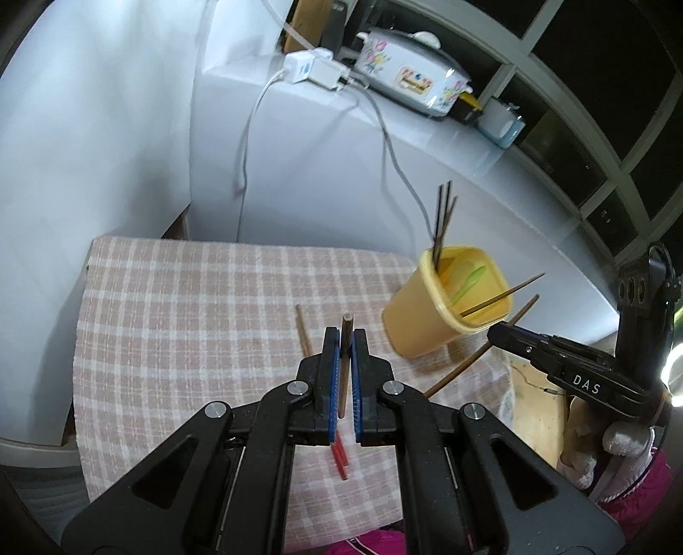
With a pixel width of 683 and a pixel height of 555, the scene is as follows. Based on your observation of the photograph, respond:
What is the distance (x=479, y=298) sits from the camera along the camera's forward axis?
354mm

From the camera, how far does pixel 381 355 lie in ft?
1.143

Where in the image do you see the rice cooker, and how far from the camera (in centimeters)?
[410, 73], 40.3 centimeters

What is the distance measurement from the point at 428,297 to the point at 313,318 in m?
0.151

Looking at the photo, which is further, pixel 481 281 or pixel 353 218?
pixel 353 218

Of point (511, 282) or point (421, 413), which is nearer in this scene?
point (421, 413)

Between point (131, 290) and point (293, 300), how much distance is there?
223 mm

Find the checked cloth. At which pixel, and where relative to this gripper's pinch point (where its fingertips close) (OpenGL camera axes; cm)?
(192, 308), offset (-18.3, -1.2, -15.2)

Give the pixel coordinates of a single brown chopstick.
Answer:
(345,363)

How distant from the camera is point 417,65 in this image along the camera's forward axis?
0.388 m

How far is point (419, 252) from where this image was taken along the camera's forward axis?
507mm

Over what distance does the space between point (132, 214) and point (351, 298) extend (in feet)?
1.272

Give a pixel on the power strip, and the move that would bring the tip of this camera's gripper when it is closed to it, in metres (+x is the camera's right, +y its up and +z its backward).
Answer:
(316, 71), offset (-0.044, 0.373, -0.222)

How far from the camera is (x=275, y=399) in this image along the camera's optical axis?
7.1 centimetres

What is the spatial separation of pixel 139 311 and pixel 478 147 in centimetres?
75.5

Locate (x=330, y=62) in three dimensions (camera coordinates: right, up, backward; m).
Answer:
(-0.021, 0.351, -0.342)

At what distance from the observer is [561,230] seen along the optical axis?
523mm

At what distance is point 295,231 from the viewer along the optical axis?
53.8cm

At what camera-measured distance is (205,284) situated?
1.004 feet

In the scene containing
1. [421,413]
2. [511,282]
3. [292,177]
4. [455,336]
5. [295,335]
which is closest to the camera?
[421,413]

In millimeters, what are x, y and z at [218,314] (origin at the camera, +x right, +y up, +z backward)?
(-152, -54, -293)
